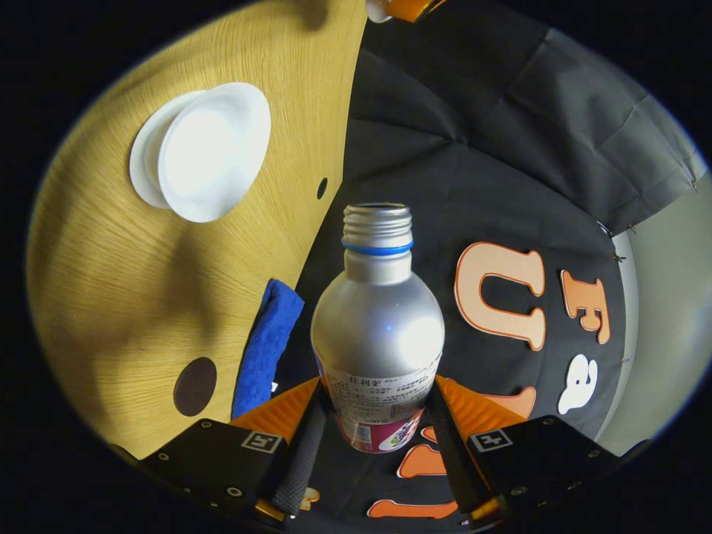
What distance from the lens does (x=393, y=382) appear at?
0.274 feet

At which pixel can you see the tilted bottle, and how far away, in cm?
(377, 334), 8.1 cm

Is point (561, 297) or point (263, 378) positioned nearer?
point (263, 378)

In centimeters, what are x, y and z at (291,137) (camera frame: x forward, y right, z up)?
(31.3, -10.5, 22.9)

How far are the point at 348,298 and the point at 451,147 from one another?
0.743 m

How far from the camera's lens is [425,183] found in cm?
64.2

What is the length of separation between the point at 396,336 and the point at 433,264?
0.551 metres

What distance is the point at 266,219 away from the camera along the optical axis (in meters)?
0.344

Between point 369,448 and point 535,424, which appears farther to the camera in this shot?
point 369,448

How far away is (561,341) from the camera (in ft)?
1.666

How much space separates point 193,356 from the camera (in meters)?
0.218

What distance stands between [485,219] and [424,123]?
0.379 meters

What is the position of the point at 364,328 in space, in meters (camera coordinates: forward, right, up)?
(0.083, 0.003, -0.025)

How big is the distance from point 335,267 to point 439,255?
0.906ft

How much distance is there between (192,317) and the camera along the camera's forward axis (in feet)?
0.715

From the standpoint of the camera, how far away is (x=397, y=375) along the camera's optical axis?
8.2 centimetres

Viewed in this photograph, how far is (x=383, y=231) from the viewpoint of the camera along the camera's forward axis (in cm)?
8.1

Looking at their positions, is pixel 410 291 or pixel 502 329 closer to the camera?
pixel 410 291
